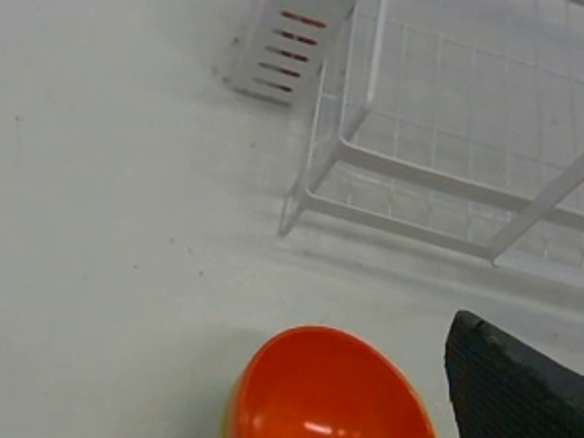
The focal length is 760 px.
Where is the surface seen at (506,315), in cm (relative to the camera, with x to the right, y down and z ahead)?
(13.8, 6.3, 49.9)

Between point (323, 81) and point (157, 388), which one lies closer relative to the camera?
point (157, 388)

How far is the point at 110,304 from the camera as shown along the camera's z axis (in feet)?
1.396

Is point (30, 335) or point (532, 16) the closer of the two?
point (30, 335)

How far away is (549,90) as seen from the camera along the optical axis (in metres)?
0.617

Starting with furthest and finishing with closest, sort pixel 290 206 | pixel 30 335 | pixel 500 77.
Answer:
pixel 500 77 → pixel 290 206 → pixel 30 335

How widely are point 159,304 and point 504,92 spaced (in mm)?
327

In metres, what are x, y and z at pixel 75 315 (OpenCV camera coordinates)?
(-0.121, 0.054, 0.416)

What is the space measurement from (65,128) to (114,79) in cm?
5.3

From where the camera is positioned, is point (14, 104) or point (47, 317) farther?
point (14, 104)

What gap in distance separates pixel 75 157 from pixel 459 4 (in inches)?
13.74

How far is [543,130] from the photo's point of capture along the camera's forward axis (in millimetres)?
593

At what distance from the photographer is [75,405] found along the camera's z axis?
0.392m

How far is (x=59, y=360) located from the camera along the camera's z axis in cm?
40.2

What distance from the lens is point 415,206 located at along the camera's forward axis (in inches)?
20.45

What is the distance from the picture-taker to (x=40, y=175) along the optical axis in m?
0.454

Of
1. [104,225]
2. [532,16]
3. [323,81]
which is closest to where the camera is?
[104,225]

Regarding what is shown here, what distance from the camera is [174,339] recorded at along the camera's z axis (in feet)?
1.398

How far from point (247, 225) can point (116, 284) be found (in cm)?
9.1

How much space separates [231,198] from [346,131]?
0.364 feet

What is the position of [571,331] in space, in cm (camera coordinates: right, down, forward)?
(18.3, 7.4, 50.8)

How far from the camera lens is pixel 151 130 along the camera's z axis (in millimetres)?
493

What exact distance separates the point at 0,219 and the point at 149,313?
0.336 feet
